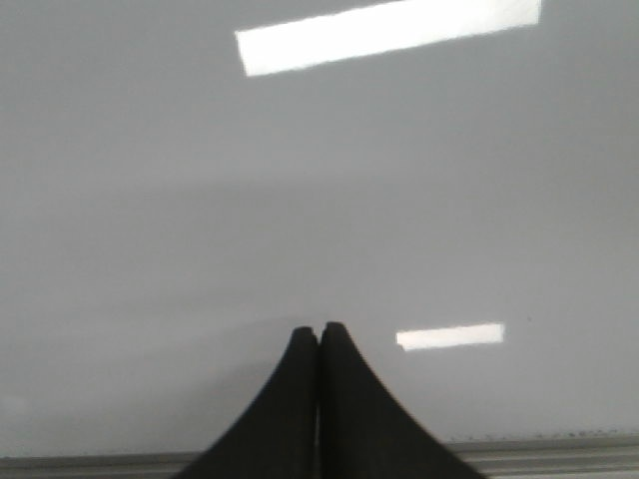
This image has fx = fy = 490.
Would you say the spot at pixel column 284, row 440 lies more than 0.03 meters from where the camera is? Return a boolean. True
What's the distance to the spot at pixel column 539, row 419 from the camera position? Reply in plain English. That's 0.140 meters.
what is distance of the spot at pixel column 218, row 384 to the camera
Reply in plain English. I'd say 0.169 meters.
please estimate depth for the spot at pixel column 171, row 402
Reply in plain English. It's about 0.166 meters away.
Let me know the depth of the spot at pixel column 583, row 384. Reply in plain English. About 0.147 meters from the camera.
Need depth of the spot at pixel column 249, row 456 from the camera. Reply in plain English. 0.066 meters from the camera.
